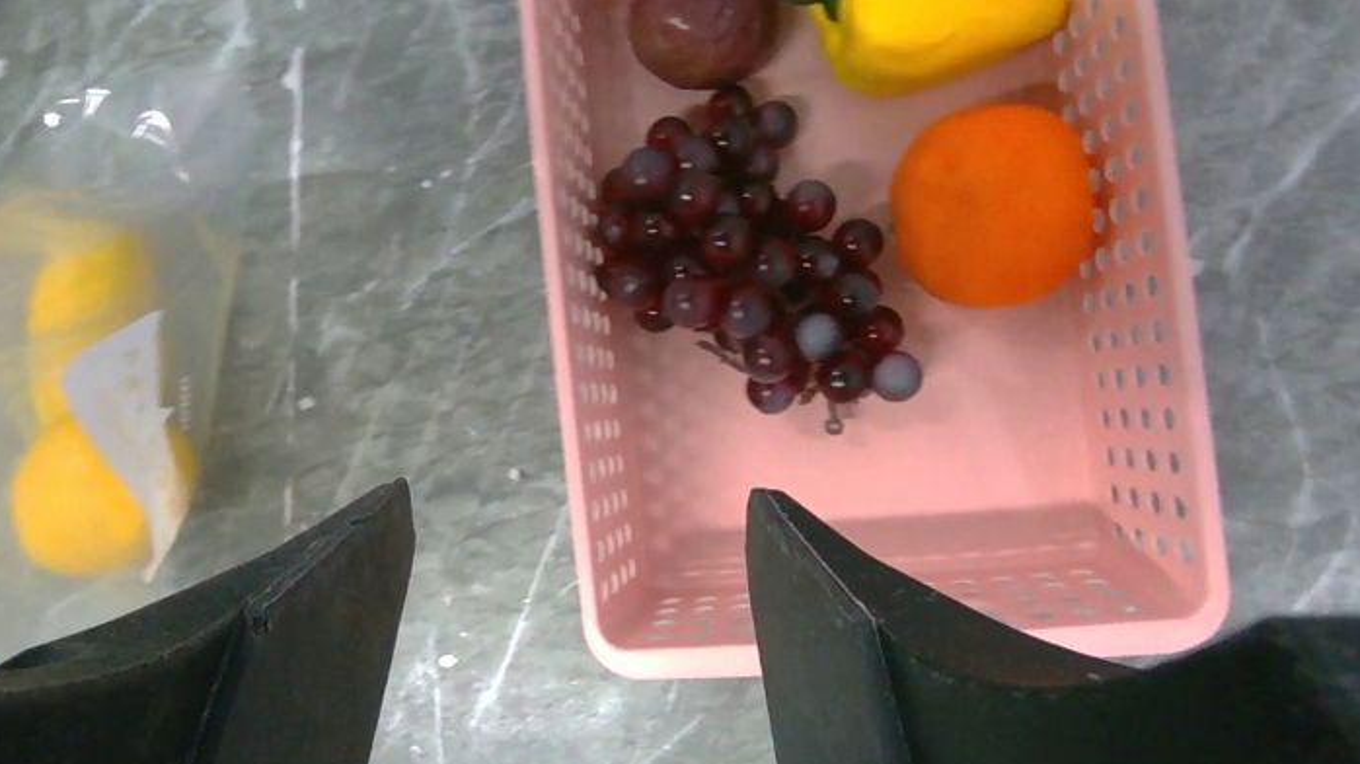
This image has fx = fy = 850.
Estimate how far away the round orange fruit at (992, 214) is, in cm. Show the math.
Actual size ≈ 7.3 cm
Opposite edges: (979, 106), (1004, 307)
Size in pixels = √((1004 - 979)² + (307 - 106)²) = 203 px
Depth = focal length · actual size / size in pixels = 850 · 7.3 / 203 = 30.6 cm
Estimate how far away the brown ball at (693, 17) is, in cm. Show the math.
Actual size ≈ 5.9 cm
Opposite edges: (630, 17), (778, 17)
Size in pixels = 778 - 630 = 148 px
Depth = focal length · actual size / size in pixels = 850 · 5.9 / 148 = 33.9 cm
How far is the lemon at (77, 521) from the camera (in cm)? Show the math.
Actual size ≈ 5.7 cm
Opposite edges: (26, 454), (113, 569)
Size in pixels = √((113 - 26)² + (569 - 454)²) = 144 px
Depth = focal length · actual size / size in pixels = 850 · 5.7 / 144 = 33.6 cm
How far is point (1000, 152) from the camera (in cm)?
29.3
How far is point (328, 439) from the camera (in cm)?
41.3
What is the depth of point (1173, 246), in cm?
26.7
